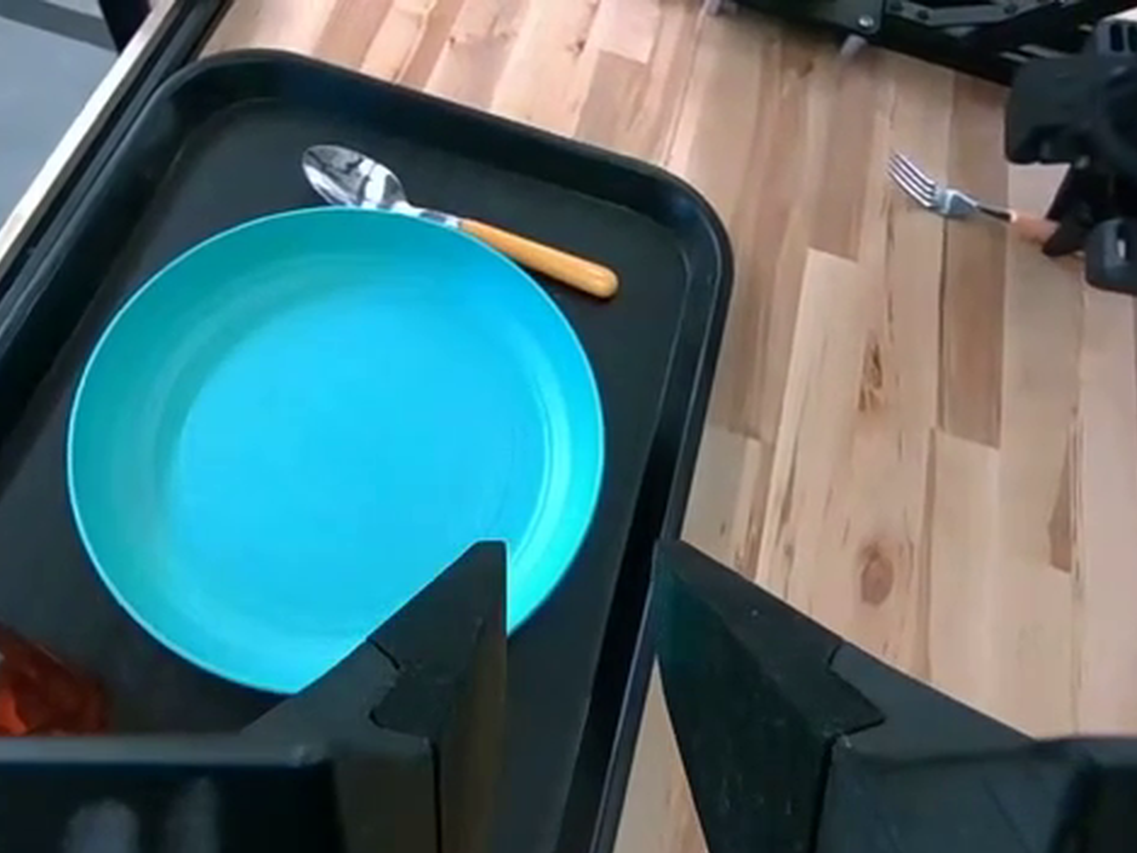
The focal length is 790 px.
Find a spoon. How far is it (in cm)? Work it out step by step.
Position in the image: (352, 180)
Opposite edges: (303, 163), (611, 272)
Size in pixels = √((611 − 303)² + (272 − 163)²) = 327 px
True size ≈ 19.1 cm
Distance = focal length × true size ÷ size in pixels = 790 × 19.1 ÷ 327 = 46.1 cm
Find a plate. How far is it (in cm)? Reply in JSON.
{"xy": [335, 415], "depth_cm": 41.2}
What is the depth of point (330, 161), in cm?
45.9
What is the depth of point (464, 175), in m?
0.49
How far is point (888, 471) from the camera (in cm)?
44.6
